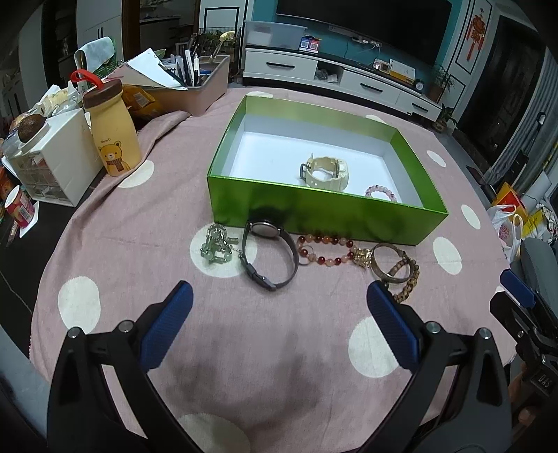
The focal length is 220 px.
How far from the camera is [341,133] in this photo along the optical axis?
0.345m

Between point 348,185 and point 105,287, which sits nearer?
point 105,287

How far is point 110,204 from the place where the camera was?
22.7cm

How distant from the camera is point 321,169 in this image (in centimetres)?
32.2

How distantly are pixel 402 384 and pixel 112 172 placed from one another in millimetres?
471

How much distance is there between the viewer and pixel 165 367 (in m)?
0.138

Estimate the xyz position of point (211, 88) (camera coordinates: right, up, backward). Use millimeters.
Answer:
(-144, 283, -378)

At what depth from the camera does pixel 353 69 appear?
4.666 feet

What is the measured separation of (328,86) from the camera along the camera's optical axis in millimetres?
1578

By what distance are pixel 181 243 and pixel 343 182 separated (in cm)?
21.2

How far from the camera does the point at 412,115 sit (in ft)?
5.850

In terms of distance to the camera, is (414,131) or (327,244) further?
(414,131)

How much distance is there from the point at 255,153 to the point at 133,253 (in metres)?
0.225

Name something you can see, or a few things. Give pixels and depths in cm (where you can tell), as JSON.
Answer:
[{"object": "black wristwatch", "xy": [269, 256], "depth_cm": 22.3}, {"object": "yellow bear bottle", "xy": [113, 134], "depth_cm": 21.3}, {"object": "pink bead bracelet", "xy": [381, 192]}, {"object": "metal bangle", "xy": [390, 263]}, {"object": "brown wooden bead bracelet", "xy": [408, 283]}, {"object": "cream wristwatch", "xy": [326, 173]}]

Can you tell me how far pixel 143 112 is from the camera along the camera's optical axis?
0.314m

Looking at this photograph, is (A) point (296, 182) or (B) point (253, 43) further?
(B) point (253, 43)

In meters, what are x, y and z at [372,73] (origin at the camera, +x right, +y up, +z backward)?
(0.820, 1.298, -1.421)

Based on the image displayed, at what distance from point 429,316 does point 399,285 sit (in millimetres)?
64
